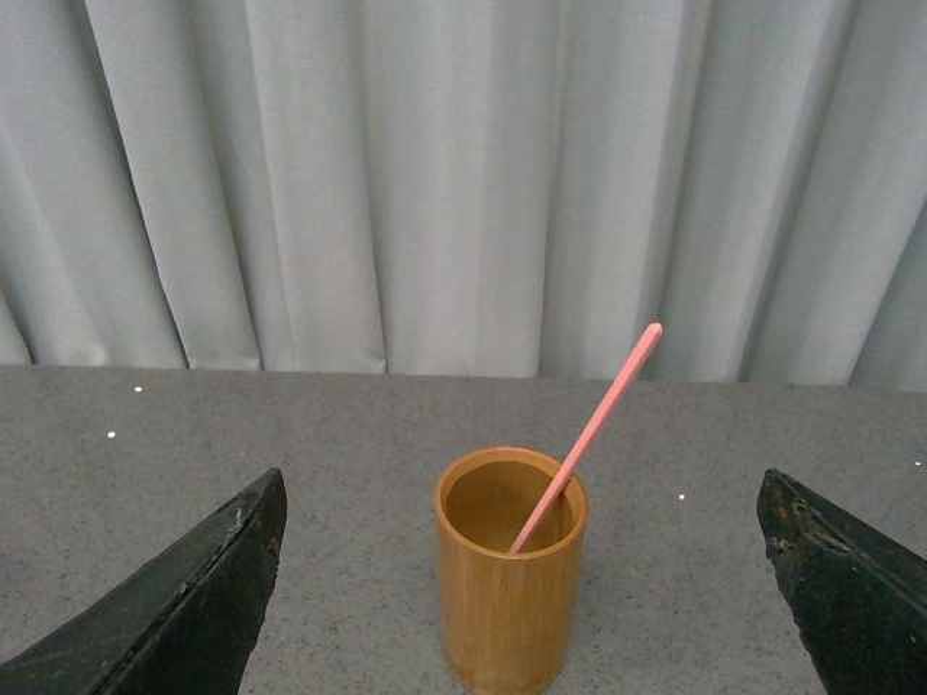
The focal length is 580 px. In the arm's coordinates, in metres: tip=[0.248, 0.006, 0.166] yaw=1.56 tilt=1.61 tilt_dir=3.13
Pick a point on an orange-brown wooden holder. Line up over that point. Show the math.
Orange-brown wooden holder: at (507, 604)
Going straight down, the gripper lands: below the picture
Error right in the picture ≈ 0.010 m
Error up in the picture ≈ 0.122 m
Picture right, in the arm's axes = (cos(yaw), sin(yaw)) = (cos(1.56), sin(1.56)) = (0.011, 1.000)
Picture up, in the arm's axes = (-sin(yaw), cos(yaw)) = (-1.000, 0.011)
Move = error right * picture right + error up * picture up = 0.010 * (0.011, 1.000) + 0.122 * (-1.000, 0.011) = (-0.122, 0.011) m
New position = tip + move = (0.248, 0.006) + (-0.122, 0.011) = (0.126, 0.017) m
Length of the move = sqrt((-0.122)^2 + 0.011^2) = 0.122 m
Lined up to begin with (within 0.02 m)? 0.122 >= 0.02, so no
